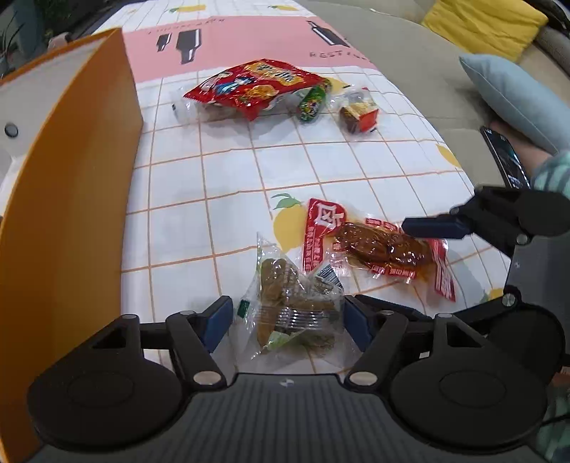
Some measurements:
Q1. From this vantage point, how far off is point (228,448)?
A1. 3.9 cm

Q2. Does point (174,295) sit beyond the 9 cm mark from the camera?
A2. yes

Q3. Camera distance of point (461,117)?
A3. 36.4 cm

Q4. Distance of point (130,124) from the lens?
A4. 19.5 cm

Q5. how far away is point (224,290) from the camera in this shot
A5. 17.4 cm

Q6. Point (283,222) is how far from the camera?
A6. 20.3 cm

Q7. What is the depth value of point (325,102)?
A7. 26.6 cm

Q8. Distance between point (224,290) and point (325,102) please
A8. 22.4 cm

